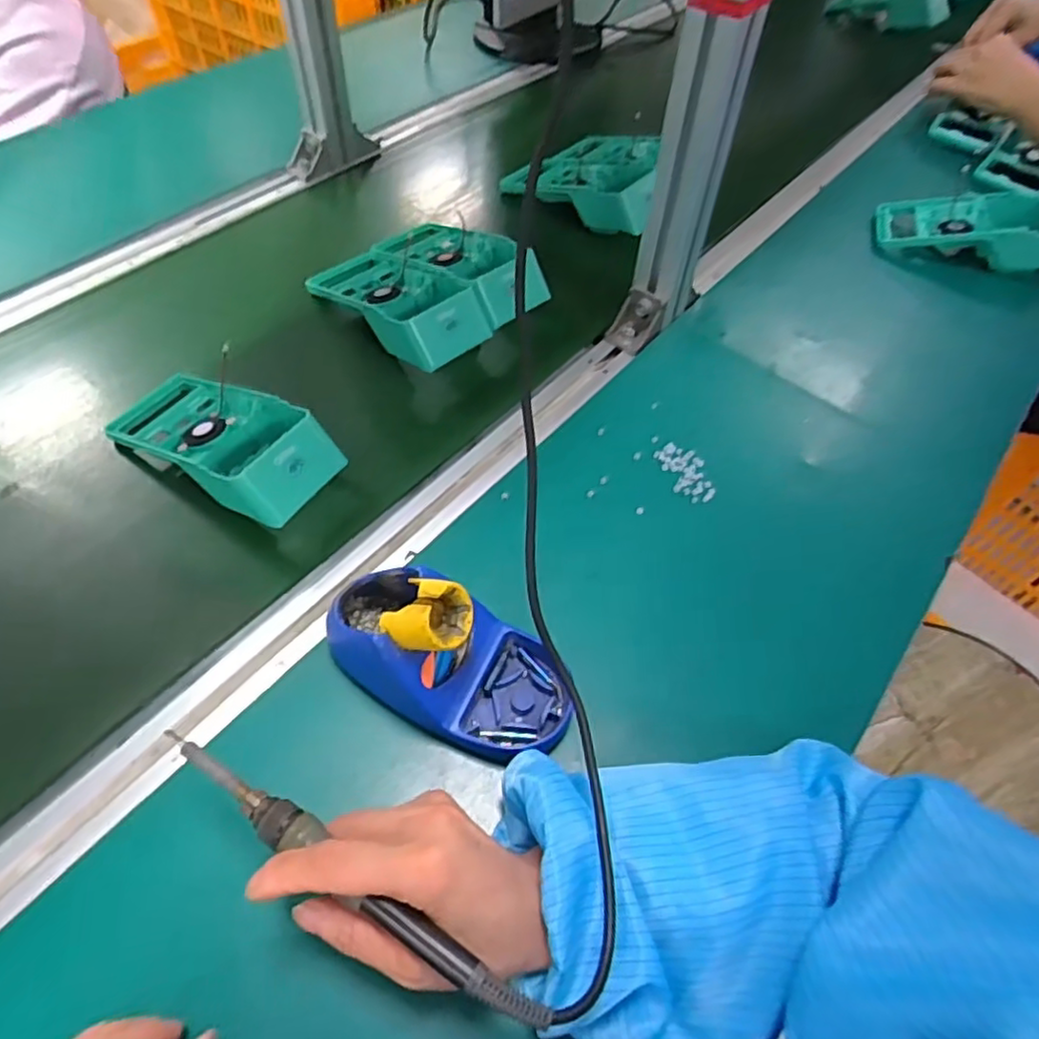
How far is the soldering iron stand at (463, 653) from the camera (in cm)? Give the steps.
Edge pixels: (344, 589), (559, 744)
Actual size ~ 15.6 cm
Size in the image = sqrt((559 - 344)**2 + (744 - 589)**2) = 265 px
Focal length ~ 670 px
Depth = focal length * actual size / size in the image = 670 * 15.6 / 265 = 39.4 cm
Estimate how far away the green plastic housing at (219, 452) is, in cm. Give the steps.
Edge pixels: (151, 392), (321, 489)
Actual size ~ 14.9 cm
Size in the image = sqrt((321 - 151)**2 + (489 - 392)**2) = 196 px
Depth = focal length * actual size / size in the image = 670 * 14.9 / 196 = 50.9 cm
